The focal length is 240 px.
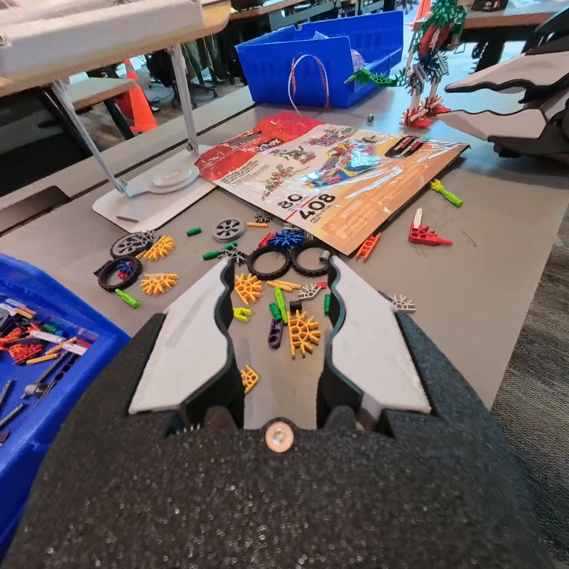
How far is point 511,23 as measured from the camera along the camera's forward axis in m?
0.991

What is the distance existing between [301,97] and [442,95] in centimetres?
27.1

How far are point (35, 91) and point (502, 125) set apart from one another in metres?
1.467

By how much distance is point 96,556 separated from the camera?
37mm

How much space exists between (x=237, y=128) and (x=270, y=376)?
516 mm

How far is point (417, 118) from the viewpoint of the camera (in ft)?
1.218

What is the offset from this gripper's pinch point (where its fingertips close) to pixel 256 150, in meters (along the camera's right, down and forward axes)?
(-0.046, -0.201, 0.235)

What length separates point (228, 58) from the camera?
7.461 ft

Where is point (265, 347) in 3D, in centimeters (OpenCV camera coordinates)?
(-1.5, 4.9, 18.6)

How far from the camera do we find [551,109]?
0.240 metres

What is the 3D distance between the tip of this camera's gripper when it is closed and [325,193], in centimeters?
16.3

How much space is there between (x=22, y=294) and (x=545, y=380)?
1.195 m

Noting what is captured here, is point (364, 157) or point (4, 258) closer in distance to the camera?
point (4, 258)

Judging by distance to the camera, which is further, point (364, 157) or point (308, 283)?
point (364, 157)

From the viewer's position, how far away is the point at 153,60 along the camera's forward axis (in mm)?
3187

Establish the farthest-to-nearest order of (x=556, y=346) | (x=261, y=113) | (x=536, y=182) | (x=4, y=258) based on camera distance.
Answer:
(x=556, y=346) → (x=261, y=113) → (x=536, y=182) → (x=4, y=258)

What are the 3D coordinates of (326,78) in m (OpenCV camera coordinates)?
(0.078, -0.385, 0.445)

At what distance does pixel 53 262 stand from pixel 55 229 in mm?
85

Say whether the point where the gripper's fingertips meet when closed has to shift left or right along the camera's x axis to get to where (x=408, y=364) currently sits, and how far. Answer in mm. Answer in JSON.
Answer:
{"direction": "right", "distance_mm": 37}

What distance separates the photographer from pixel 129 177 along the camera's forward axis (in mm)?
424

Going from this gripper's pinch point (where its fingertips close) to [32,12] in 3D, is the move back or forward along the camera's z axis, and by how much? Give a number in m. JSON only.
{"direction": "forward", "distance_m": 0.047}

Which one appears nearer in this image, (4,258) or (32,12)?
(4,258)

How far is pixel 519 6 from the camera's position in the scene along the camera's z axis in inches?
41.17

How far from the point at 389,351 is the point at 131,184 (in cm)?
46.7

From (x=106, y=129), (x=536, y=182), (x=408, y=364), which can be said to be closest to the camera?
(x=408, y=364)

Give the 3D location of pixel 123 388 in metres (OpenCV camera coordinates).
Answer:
(-0.044, 0.028, 0.065)

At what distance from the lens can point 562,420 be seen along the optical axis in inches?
26.88
